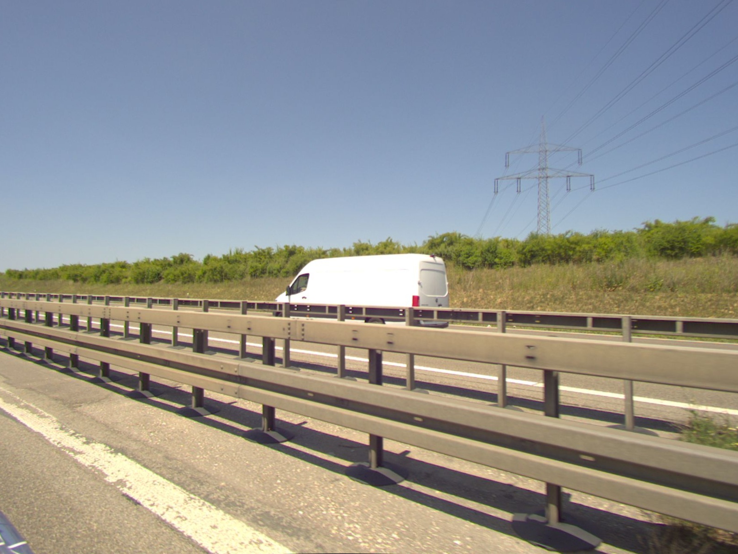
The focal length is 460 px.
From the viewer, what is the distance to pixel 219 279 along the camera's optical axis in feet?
168

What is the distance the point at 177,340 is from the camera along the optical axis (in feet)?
35.8

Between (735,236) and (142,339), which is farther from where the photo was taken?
(735,236)

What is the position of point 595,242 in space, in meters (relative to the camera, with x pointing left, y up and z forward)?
(-14.10, 2.10, 29.54)

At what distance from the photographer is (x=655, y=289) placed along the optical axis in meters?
25.2

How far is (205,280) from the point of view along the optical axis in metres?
53.5

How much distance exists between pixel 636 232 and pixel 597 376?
33.0m

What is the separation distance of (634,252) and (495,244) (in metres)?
8.62

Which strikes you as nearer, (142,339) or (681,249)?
(142,339)

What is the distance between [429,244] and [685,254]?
17.2 metres

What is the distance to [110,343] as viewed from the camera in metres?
11.6

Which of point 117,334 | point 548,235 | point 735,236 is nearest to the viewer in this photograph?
point 117,334

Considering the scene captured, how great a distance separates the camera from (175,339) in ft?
35.3

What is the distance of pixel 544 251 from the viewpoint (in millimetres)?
31619

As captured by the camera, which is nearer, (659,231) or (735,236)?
(735,236)

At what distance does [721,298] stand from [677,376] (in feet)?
85.4

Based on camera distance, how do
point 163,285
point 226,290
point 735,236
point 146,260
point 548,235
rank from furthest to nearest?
point 146,260, point 163,285, point 226,290, point 548,235, point 735,236

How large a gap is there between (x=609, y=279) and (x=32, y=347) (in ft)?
88.0

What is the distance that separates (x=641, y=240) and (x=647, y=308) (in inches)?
291

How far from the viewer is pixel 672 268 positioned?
2614 centimetres

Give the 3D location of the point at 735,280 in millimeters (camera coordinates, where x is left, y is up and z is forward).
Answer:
(-18014, -133, 23708)

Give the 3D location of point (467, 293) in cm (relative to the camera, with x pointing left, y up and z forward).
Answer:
(-259, -42, 1234)

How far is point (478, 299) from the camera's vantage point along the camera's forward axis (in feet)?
39.8
